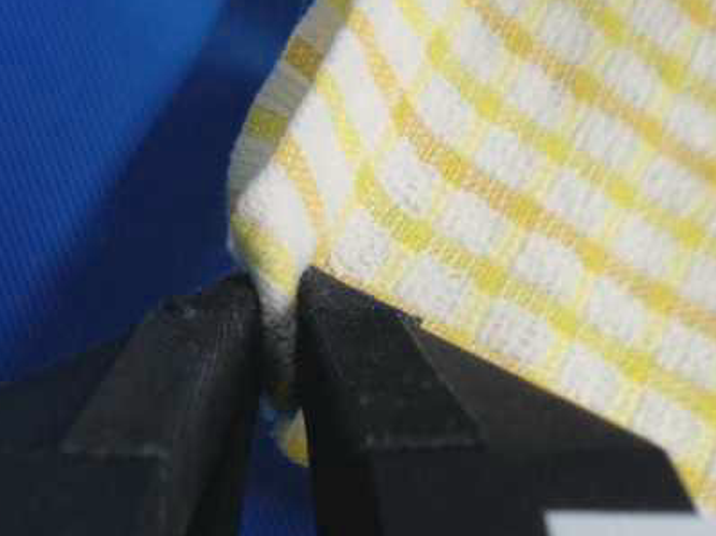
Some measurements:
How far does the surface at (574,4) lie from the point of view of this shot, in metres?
0.203 m
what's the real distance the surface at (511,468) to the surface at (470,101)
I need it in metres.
0.122 m
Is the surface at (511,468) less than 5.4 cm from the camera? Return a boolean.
False
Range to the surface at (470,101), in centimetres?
19.5 cm
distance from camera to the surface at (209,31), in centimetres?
20.2 cm
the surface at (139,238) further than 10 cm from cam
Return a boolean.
True
